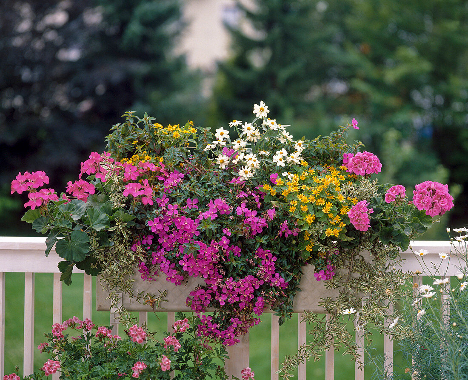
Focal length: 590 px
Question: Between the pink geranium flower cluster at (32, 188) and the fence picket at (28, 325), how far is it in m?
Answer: 0.45 meters.

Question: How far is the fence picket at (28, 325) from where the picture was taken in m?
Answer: 1.71 meters.

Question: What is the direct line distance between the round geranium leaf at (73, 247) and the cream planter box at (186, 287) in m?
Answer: 0.32 meters.

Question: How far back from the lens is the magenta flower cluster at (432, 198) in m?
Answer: 1.53 meters.

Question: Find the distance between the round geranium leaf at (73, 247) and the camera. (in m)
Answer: 1.47 meters.

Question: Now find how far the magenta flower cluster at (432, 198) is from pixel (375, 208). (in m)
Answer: 0.15 meters.

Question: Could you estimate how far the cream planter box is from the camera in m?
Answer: 1.59 meters.

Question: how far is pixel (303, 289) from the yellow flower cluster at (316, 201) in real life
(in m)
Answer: 0.26 meters.

